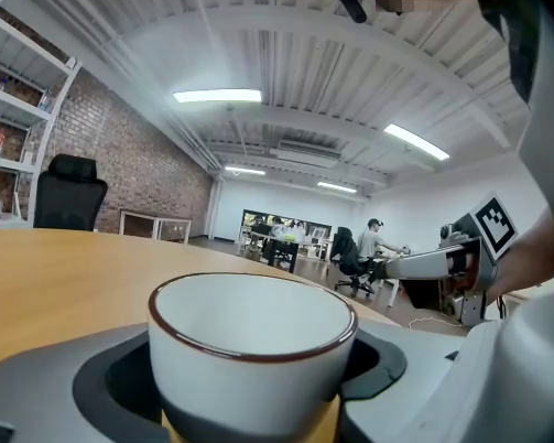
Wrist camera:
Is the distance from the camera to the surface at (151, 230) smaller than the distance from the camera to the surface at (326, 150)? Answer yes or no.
yes
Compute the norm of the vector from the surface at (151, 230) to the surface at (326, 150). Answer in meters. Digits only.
4.13
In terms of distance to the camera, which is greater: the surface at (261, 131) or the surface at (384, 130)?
surface at (261, 131)
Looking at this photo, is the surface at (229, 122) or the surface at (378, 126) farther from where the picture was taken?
surface at (229, 122)
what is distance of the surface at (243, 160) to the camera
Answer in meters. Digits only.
4.97
